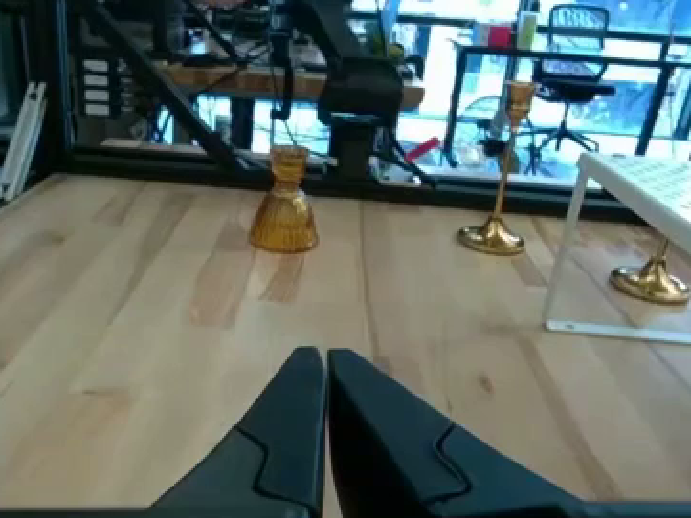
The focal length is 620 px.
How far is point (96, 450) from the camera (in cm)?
32.9
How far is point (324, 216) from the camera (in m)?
0.69
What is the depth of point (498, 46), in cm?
314.8
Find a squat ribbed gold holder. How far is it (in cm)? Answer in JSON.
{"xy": [284, 228], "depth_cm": 58.6}
